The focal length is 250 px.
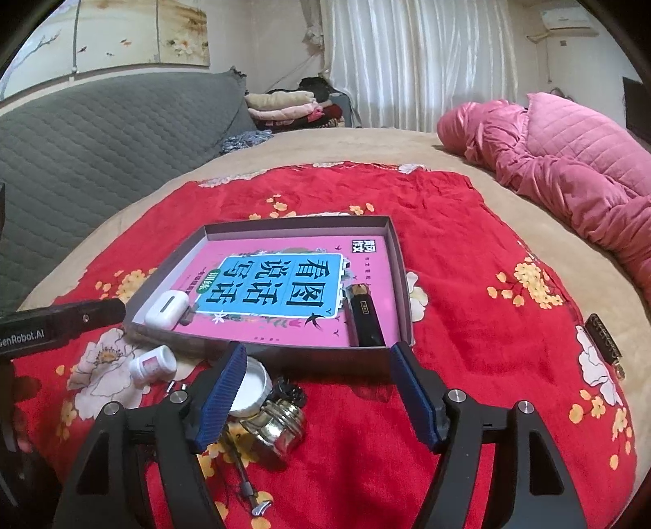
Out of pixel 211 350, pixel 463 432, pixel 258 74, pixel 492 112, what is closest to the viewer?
pixel 463 432

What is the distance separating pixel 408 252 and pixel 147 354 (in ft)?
1.069

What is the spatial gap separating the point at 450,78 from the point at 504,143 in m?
2.207

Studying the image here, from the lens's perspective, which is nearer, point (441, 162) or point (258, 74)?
point (441, 162)

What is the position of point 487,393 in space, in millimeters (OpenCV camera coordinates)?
(134, 103, 155)

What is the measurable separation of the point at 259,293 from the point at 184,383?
0.128m

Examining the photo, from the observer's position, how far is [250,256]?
34.2cm

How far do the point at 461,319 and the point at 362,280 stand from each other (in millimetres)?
116

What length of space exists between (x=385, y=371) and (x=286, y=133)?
1.680m

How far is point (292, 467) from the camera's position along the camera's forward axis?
0.423 ft

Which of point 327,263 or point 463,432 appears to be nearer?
point 463,432

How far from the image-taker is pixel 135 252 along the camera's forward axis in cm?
38.1

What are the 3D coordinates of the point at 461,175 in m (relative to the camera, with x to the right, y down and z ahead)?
(0.338, -0.224, 0.537)

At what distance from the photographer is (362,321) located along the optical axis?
0.200 meters

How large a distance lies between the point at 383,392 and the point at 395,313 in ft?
0.265

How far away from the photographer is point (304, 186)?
0.521 metres

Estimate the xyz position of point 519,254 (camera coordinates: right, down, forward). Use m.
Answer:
(0.294, -0.021, 0.300)

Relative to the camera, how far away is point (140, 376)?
0.565ft

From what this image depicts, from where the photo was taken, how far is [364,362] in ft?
0.575

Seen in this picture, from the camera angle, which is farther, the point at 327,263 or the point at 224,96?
the point at 224,96

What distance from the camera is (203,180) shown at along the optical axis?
0.723 meters

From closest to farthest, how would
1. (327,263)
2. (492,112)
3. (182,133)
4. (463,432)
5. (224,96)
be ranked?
(463,432), (327,263), (492,112), (182,133), (224,96)

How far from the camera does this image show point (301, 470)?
0.127m
